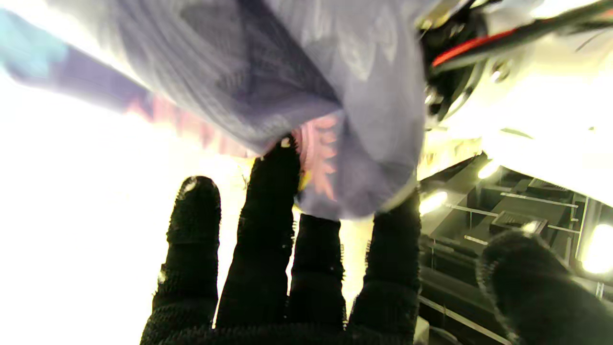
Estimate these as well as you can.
Give me the depth of point column 483, row 52. In centimeters, please. Answer: 12.6
